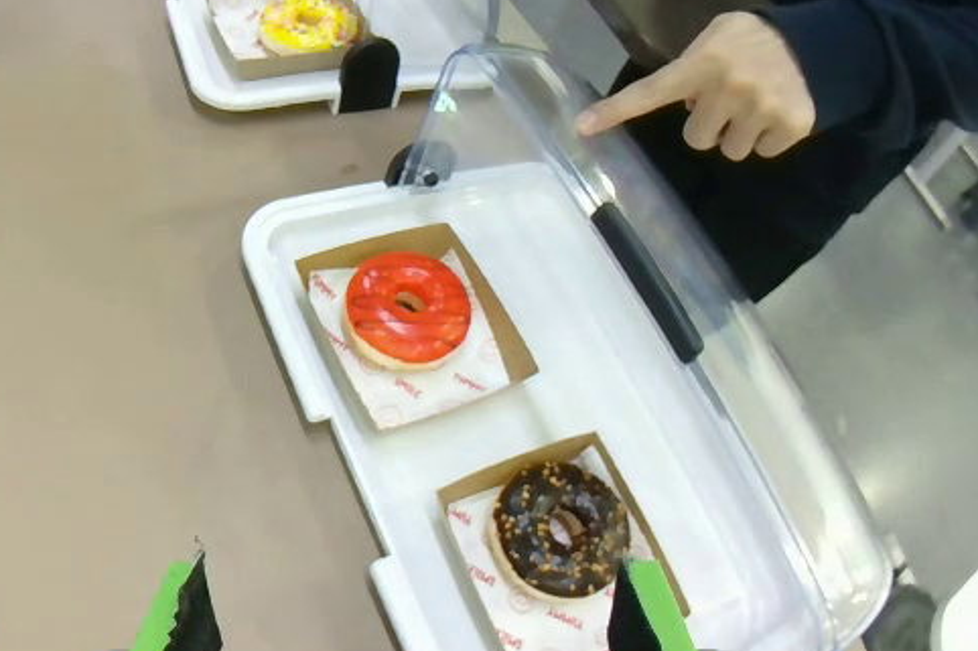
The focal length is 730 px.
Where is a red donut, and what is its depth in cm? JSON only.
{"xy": [406, 301], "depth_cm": 51.0}
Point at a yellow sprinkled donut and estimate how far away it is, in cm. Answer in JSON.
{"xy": [299, 23], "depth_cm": 65.0}
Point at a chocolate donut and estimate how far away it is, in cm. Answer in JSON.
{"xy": [561, 538], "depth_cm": 44.8}
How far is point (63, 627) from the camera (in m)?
0.389
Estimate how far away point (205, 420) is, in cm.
47.3
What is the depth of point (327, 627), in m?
0.424
